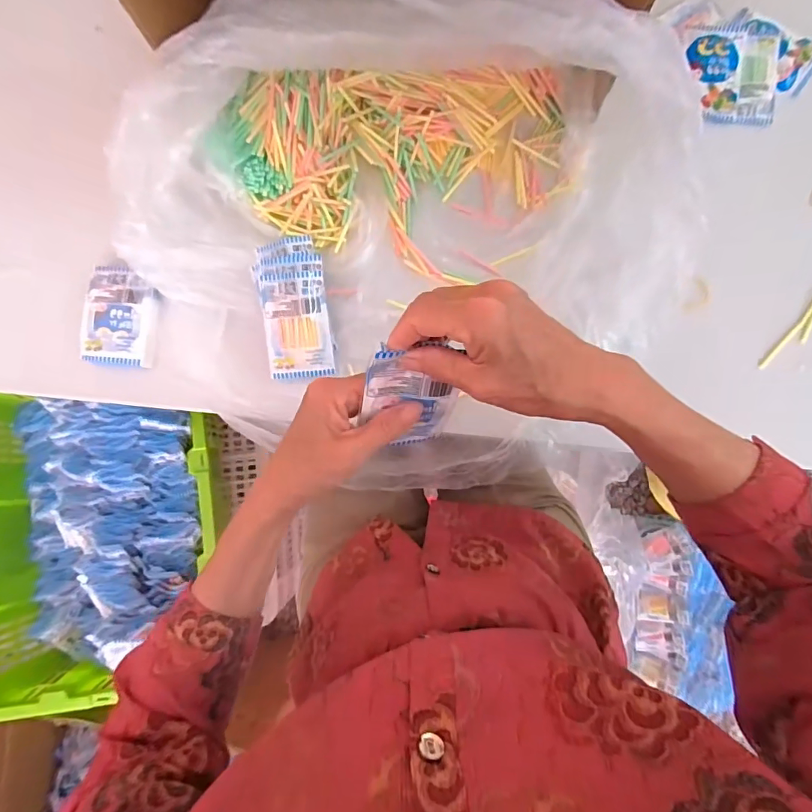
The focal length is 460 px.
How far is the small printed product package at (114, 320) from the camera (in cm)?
47.6
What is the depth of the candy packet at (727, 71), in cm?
49.6
